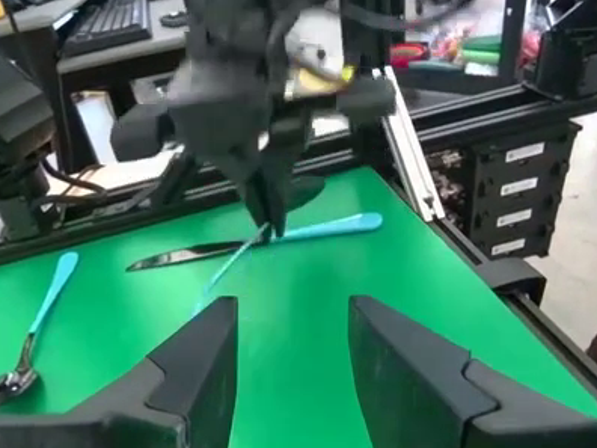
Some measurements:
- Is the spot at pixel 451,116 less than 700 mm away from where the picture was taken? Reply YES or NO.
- YES
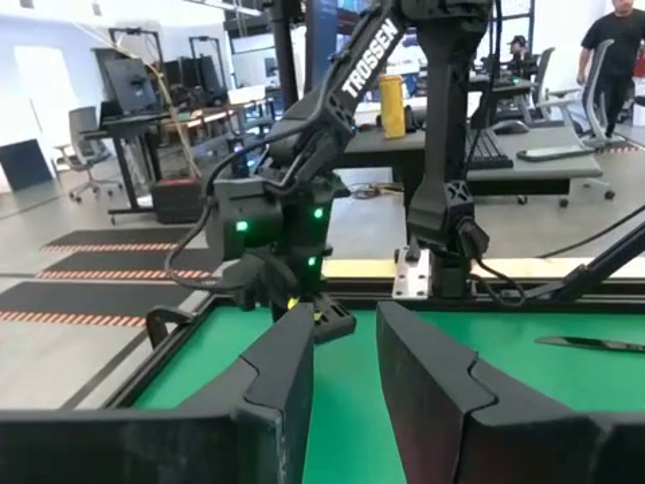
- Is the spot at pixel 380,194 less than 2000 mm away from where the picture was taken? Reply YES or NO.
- NO
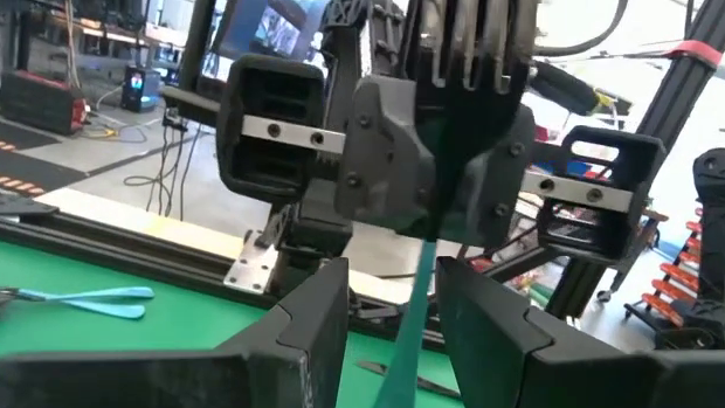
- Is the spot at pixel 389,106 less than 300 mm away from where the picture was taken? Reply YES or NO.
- YES
